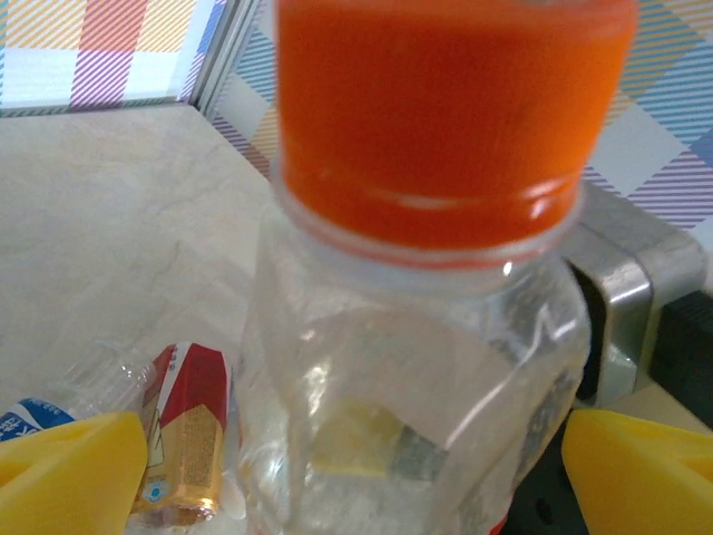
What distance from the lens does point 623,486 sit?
7.4cm

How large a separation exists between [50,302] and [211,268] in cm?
18.2

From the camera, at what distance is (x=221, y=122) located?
84.1cm

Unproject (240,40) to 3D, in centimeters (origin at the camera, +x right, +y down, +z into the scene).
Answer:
(-19.0, -39.5, 75.1)

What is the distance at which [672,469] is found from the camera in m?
0.07

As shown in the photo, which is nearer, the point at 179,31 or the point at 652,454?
the point at 652,454

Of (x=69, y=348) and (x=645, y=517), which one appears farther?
(x=69, y=348)

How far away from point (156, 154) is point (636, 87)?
2.072 ft

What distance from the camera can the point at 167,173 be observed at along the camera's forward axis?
24.65 inches

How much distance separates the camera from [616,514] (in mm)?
76

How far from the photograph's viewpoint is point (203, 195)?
639 millimetres

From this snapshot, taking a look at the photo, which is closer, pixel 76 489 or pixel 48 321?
pixel 76 489

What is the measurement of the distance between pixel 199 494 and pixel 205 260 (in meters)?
0.31

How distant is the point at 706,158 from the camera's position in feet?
1.60

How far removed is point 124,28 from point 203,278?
36.8 centimetres

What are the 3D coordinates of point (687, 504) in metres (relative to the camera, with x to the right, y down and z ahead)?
(0.047, 0.033, 0.060)

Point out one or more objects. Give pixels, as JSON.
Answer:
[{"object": "orange cap", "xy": [446, 134]}]

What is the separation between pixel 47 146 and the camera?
536 millimetres
